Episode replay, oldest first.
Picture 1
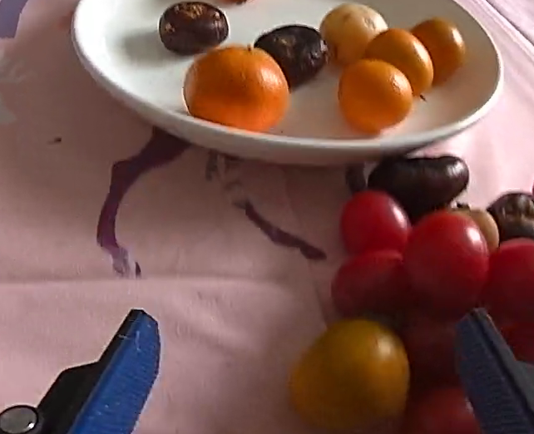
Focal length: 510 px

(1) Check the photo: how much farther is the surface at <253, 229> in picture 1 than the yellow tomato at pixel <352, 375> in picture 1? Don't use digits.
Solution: seventy-seven millimetres
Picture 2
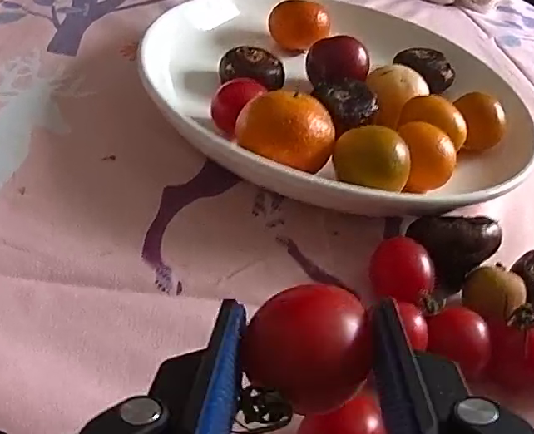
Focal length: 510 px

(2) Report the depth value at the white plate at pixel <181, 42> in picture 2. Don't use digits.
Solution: three hundred twenty-five millimetres
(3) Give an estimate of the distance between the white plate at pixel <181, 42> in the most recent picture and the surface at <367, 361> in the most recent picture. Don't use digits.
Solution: two hundred seventy-three millimetres
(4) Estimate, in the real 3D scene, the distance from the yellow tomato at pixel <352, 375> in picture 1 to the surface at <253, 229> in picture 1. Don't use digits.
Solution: ninety-two millimetres
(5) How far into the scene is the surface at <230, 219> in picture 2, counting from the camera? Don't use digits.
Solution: two hundred forty-three millimetres
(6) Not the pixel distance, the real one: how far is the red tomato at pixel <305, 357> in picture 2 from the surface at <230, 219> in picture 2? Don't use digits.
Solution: one hundred forty-one millimetres
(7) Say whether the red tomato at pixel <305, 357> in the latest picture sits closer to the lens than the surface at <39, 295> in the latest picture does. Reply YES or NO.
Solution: YES
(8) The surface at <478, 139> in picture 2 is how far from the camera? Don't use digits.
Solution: two hundred eighty-nine millimetres
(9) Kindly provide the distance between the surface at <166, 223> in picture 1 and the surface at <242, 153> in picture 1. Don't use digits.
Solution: forty-four millimetres
